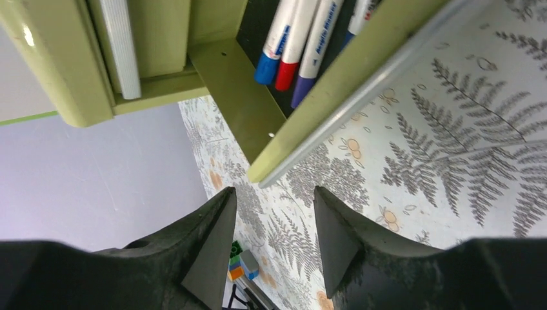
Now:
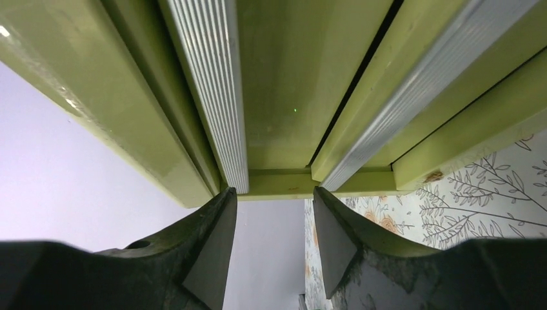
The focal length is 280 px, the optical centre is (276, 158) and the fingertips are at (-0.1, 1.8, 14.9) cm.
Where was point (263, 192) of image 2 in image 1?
[154, 95]
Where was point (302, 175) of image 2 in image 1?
[184, 77]
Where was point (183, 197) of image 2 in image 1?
[85, 113]
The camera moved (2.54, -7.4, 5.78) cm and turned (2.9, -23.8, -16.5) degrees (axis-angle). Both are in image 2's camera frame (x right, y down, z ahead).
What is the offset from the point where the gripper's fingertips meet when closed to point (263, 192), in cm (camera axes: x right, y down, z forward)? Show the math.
Match in image 1: (154, 95)
Lens distortion: small
With the camera's turn undone = (154, 95) rotated by (-2.9, 23.8, 16.5) degrees = (295, 100)
Parallax in y = 100 − 192 = -92 px
Pixels from centre = 100 − 158 = -58 px
Depth = (focal length × move down − pixels from centre × move ahead) ÷ parallax = (280 × (-7.4) − (-58) × 5.78) ÷ (-92) = (-2072 − (-335.24)) ÷ (-92) = -1736.76 ÷ (-92) = 18.9 cm
Right of the camera = (x − centre x) × depth ÷ focal length = (263 − 276) × 18.9 ÷ 280 = -0.9 cm
Down from the camera = (y − centre y) × depth ÷ focal length = (192 − 158) × 18.9 ÷ 280 = 2.3 cm
Offset = (right, down, depth) − fingertips = (-0.9, 2.3, 18.9) − (-0.1, 1.8, 14.9) = (-0.8, 0.5, 4.0) cm
Between the fingers? no
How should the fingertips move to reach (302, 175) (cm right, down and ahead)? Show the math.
Match in image 1: (184, 77)
Lens distortion: small
With the camera's turn undone = (184, 77) rotated by (-2.9, 23.8, 16.5) degrees = (326, 89)
Parallax in y = 89 − 175 = -86 px
Pixels from centre = 89 − 158 = -69 px
Depth = (focal length × move down − pixels from centre × move ahead) ÷ parallax = (280 × (-7.4) − (-69) × 5.78) ÷ (-86) = (-2072 − (-398.82)) ÷ (-86) = -1673.18 ÷ (-86) = 19.5 cm
Right of the camera = (x − centre x) × depth ÷ focal length = (302 − 276) × 19.5 ÷ 280 = 1.8 cm
Down from the camera = (y − centre y) × depth ÷ focal length = (175 − 158) × 19.5 ÷ 280 = 1.2 cm
Offset = (right, down, depth) − fingertips = (1.8, 1.2, 19.5) − (-0.1, 1.8, 14.9) = (1.9, -0.6, 4.6) cm
Between the fingers? no
